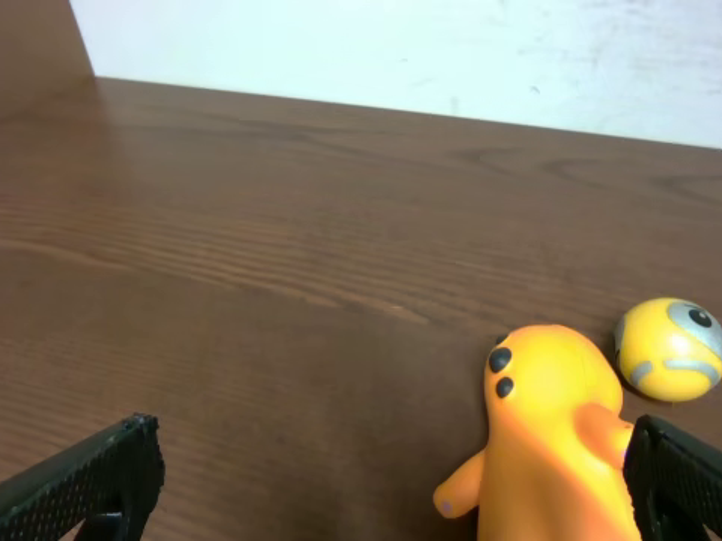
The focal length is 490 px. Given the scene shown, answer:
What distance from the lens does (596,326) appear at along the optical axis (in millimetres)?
322

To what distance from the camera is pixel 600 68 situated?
513 mm

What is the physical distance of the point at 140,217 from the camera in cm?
42.5

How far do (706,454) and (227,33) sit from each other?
0.658 metres

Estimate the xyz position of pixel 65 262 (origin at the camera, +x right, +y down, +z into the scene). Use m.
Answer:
(-0.222, -0.006, 0.378)

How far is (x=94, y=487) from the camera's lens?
0.080 meters

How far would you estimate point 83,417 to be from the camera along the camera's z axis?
27.4 centimetres

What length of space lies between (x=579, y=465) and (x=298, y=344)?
182 millimetres

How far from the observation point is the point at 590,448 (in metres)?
0.181

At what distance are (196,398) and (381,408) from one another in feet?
0.345

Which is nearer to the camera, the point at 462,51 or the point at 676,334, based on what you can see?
the point at 676,334

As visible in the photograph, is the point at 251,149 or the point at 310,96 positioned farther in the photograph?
the point at 310,96

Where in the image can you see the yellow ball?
(674, 350)

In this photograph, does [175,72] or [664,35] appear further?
[175,72]

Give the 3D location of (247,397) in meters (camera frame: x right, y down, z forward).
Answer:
(-0.064, 0.073, 0.283)

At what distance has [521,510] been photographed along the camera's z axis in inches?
7.32

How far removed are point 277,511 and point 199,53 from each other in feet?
1.921

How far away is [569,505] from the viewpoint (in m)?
0.174
